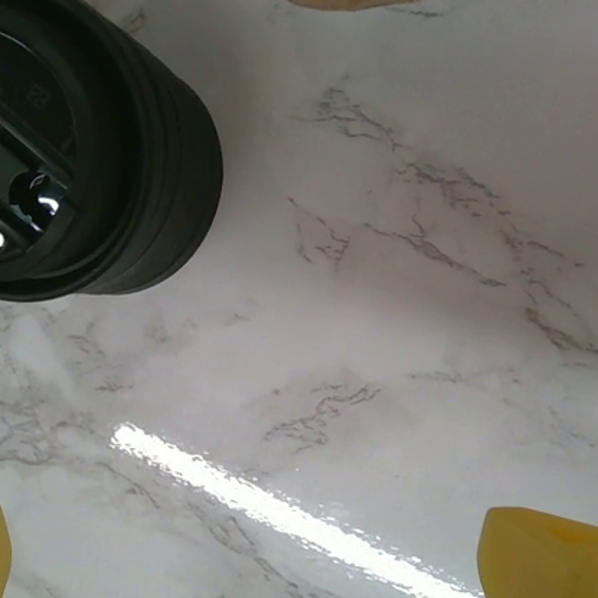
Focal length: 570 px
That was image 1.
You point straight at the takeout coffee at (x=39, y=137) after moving 5.2 centimetres to the left and 5.3 centimetres up.
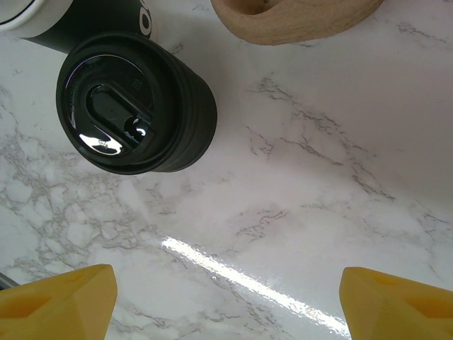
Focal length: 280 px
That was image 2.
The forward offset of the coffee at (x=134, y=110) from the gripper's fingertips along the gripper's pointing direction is 9.1 centimetres.
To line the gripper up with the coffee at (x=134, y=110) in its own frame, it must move 3.7 centimetres up.
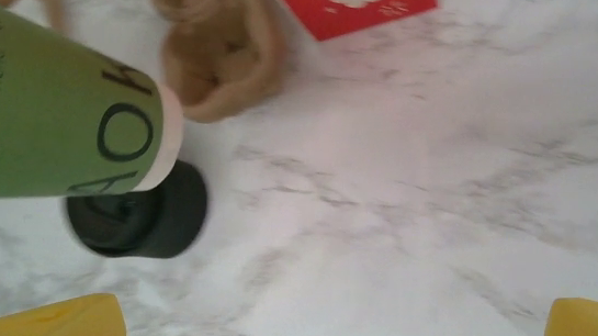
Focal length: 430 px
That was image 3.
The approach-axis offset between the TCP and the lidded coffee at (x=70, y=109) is 8.7 centimetres.
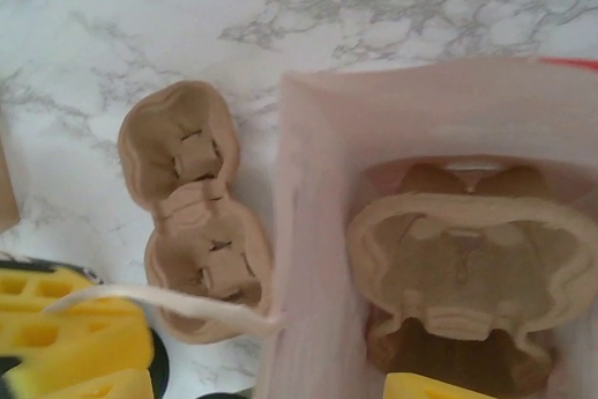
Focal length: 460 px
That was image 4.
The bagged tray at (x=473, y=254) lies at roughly 23.9 centimetres from the camera.
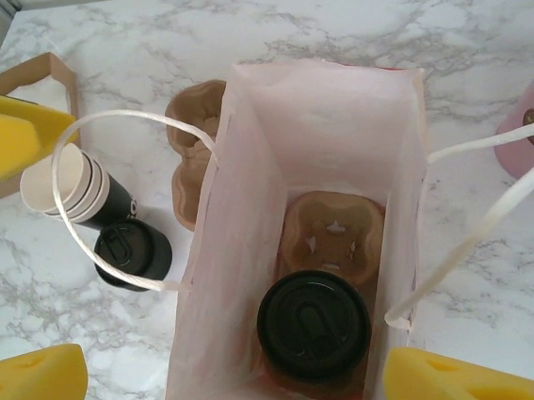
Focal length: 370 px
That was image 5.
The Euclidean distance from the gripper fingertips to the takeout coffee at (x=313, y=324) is 20.6 centimetres.
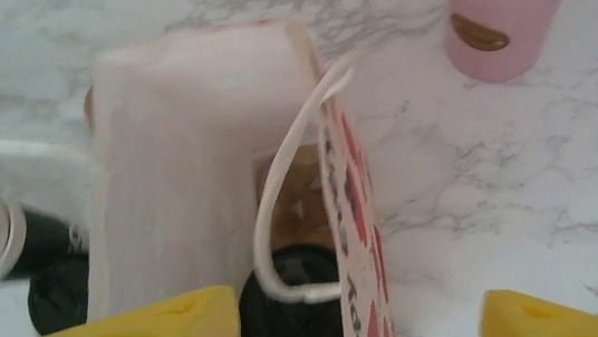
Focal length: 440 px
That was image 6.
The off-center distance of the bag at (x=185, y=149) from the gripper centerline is 12.4 centimetres to the left.
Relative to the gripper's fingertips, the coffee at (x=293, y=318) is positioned 4.4 centimetres to the left, 15.5 centimetres down and 14.3 centimetres forward.
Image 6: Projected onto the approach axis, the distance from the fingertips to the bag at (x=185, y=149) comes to 20.6 centimetres.
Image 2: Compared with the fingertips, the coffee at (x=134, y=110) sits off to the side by 5.5 centimetres to the left.
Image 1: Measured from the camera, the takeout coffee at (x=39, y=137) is 14.2 centimetres away.
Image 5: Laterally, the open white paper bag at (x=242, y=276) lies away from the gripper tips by 0.6 centimetres to the right.
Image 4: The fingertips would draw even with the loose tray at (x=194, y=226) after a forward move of 26.0 centimetres.
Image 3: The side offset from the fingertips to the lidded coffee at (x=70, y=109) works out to 10.3 centimetres to the left.
